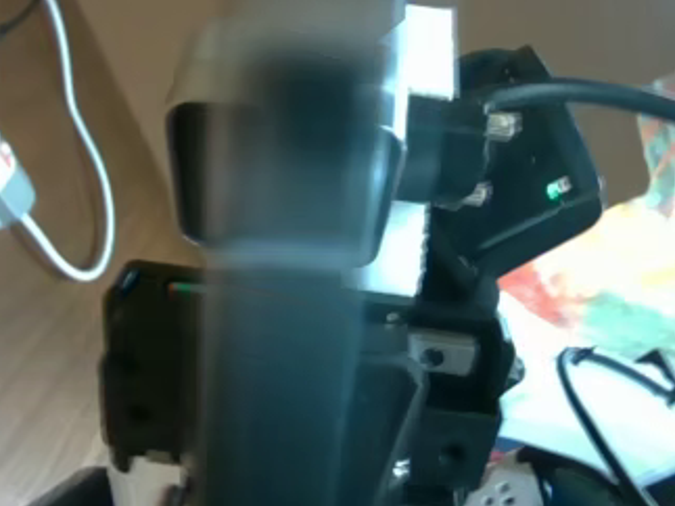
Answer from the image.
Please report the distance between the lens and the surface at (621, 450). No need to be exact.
37 cm
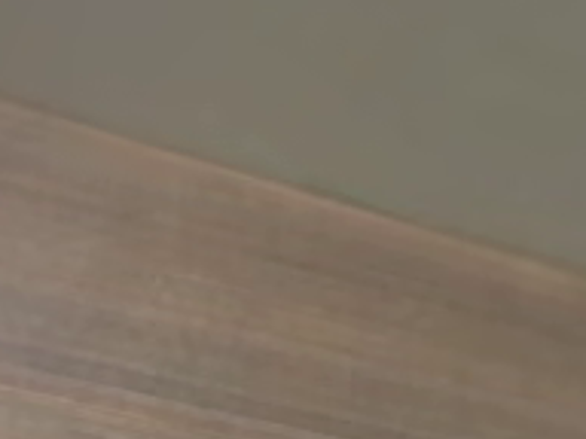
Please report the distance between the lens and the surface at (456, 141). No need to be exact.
60 cm
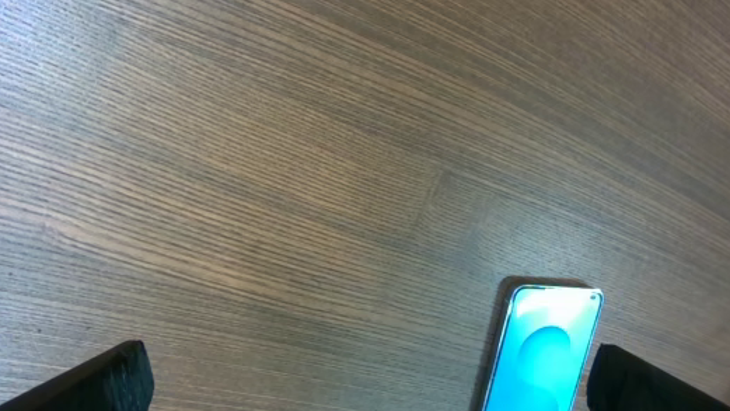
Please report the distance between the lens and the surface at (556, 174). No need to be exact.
27 cm
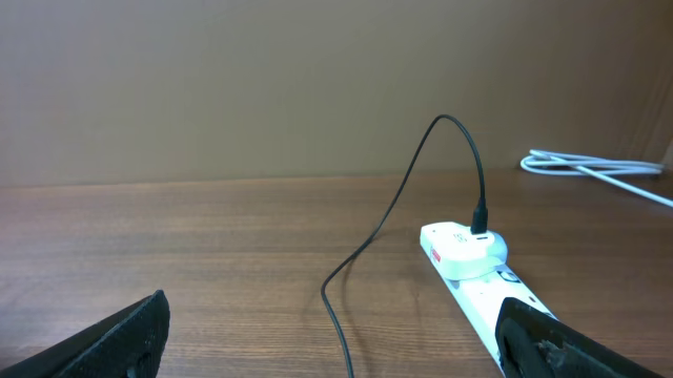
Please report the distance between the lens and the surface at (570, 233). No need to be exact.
42 cm
